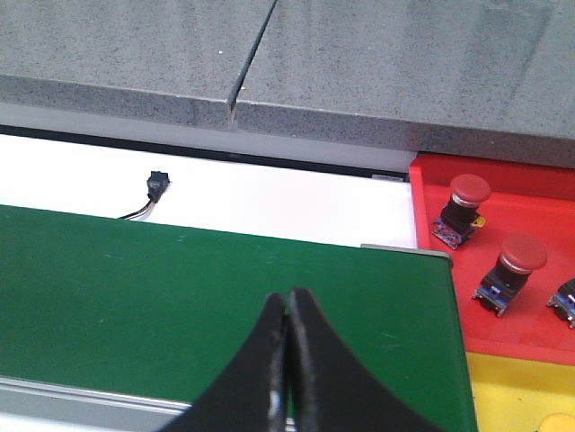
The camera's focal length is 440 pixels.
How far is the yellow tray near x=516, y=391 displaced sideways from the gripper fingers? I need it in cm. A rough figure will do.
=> right: 19 cm
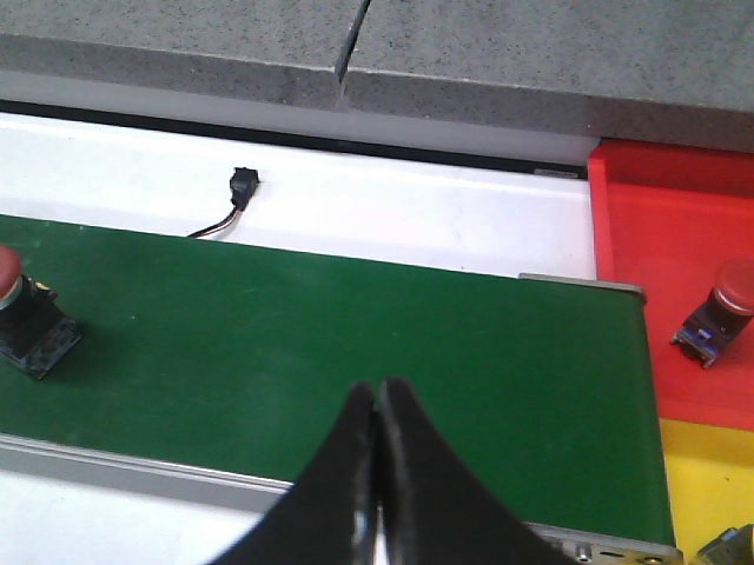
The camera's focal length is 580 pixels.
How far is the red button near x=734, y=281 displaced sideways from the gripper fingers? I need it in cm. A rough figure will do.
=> right: 22 cm
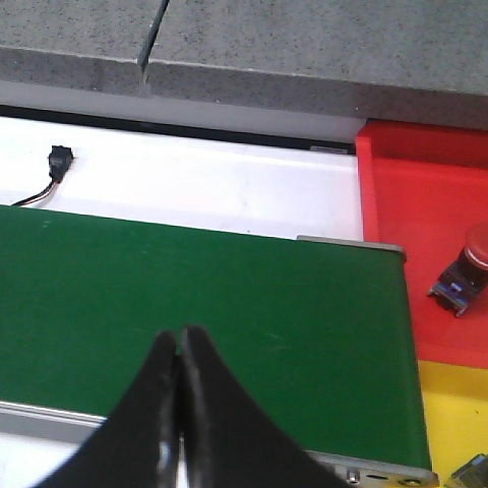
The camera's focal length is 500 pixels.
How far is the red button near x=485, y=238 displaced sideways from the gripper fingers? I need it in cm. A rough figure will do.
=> right: 22 cm
